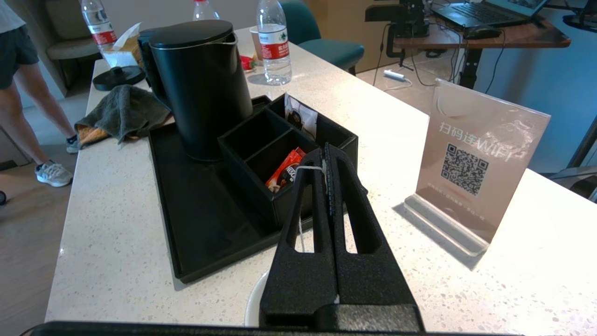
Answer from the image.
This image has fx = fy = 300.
<question>What is the longest dimension of the kettle in cm?</question>
<answer>21.1 cm</answer>
<question>Do you know how wide the kettle is in cm?</question>
<answer>14.7 cm</answer>
<question>Measure the straight-line distance from the kettle at (189,50) to the black tray at (218,230). Report lengths in cm.</question>
<answer>23.7 cm</answer>
